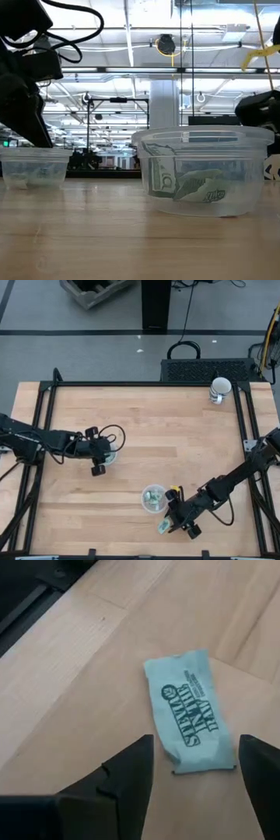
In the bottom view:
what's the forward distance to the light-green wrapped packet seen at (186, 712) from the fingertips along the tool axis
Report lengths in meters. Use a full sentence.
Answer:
Moving straight along its axis, the tool tip reaches the level of the light-green wrapped packet seen at (186, 712) after 0.014 meters.
